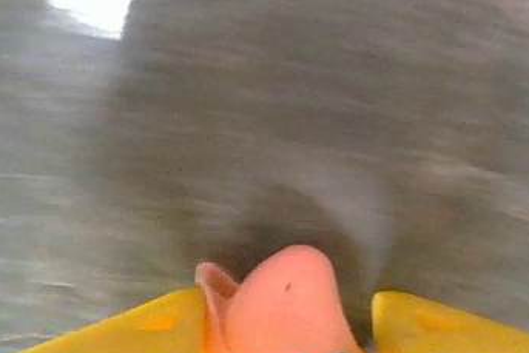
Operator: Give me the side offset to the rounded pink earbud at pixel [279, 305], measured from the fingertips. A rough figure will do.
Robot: left by 3 mm
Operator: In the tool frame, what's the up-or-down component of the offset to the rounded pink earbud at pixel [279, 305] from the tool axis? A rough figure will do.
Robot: up by 14 mm
